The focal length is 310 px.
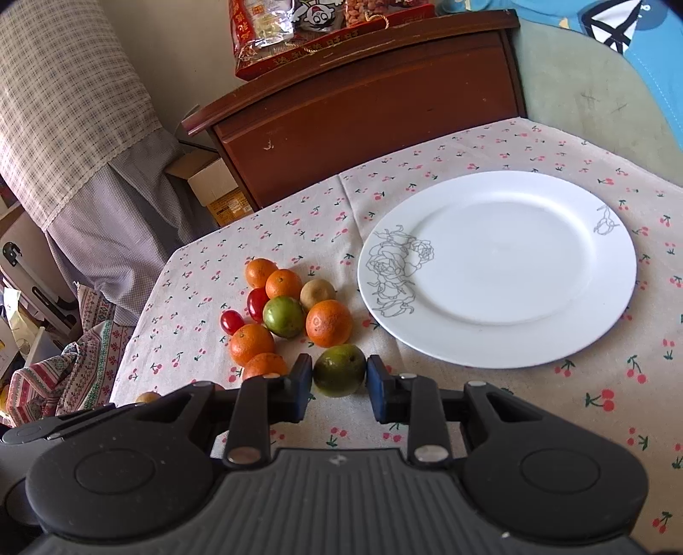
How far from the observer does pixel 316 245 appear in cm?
30.5

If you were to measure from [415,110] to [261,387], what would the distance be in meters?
0.414

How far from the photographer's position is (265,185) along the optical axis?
1.469 ft

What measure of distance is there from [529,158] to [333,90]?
25.5 centimetres

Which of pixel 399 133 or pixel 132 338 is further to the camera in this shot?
pixel 399 133

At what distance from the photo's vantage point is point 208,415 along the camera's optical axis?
0.078 m

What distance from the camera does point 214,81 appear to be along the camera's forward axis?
66.1cm

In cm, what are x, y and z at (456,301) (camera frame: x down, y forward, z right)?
(0.9, 18.9, 7.5)

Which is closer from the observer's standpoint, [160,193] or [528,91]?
[528,91]

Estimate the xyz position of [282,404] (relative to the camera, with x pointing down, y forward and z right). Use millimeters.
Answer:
(37, 93, -17)

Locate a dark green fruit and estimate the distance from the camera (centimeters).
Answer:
(340, 369), 13.6 centimeters

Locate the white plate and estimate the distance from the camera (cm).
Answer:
(497, 267), 19.4 cm

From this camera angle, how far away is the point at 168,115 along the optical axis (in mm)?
698

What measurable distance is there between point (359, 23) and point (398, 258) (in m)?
0.490

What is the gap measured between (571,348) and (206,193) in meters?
0.623

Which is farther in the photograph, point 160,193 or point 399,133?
point 160,193

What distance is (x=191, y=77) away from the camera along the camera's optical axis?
643mm

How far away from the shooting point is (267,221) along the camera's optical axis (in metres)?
0.391

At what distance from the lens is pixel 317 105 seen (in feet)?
1.217
